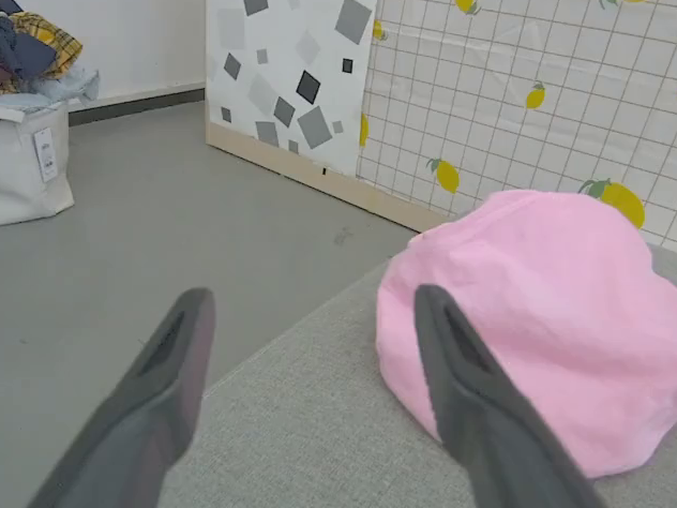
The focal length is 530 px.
**Question:** For my depth test, please say which of the point at 492,469 and the point at 132,117 is the farther object.
**Answer:** The more distant is the point at 132,117.

**Question:** For my depth test, please say which of the garment at 553,317 and the point at 305,127 is the farther object.
**Answer:** The more distant is the point at 305,127.

**Question:** For my depth test, please say which of the point at 676,221 and the point at 431,100 is the farther object.
**Answer:** The more distant is the point at 431,100.

